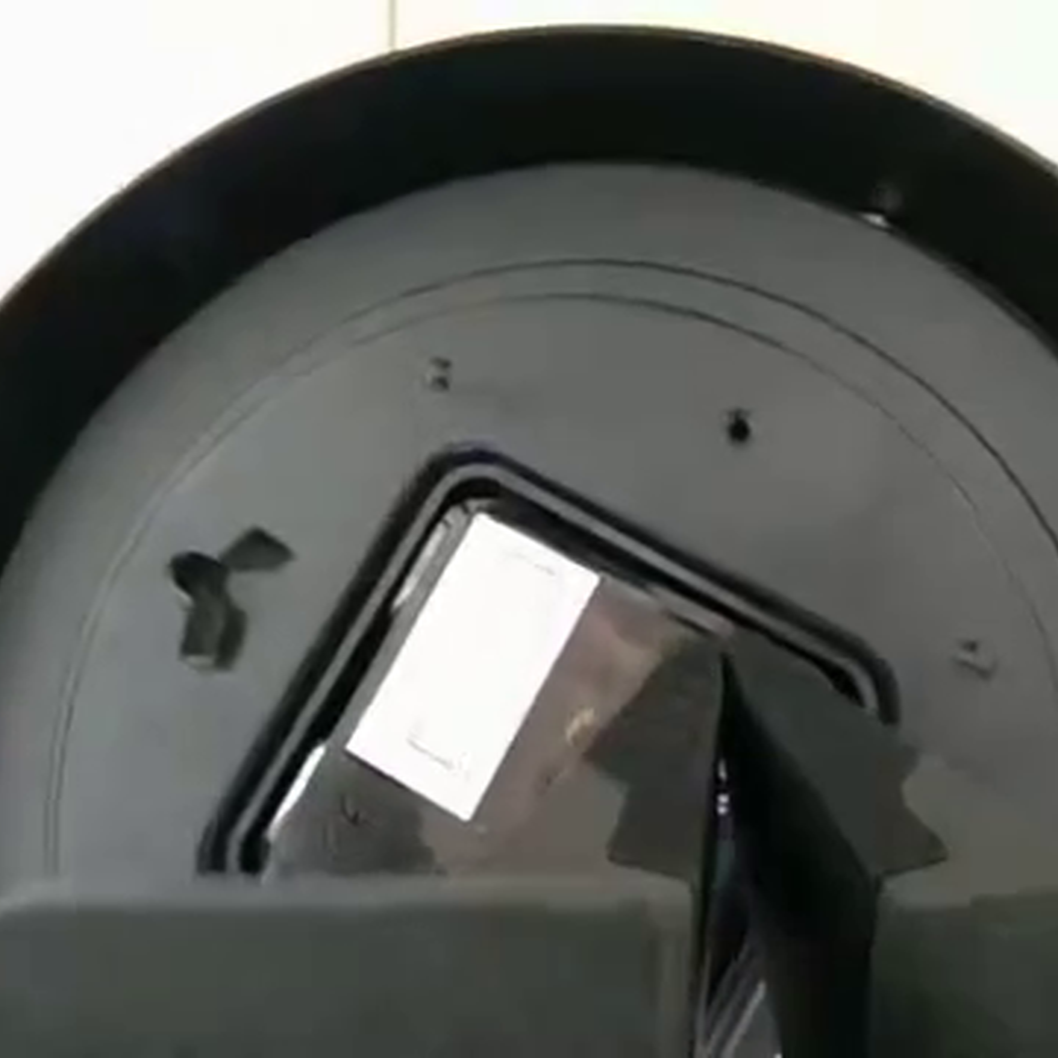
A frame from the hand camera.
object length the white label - 0.036 m
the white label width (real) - 0.020 m
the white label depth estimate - 0.125 m
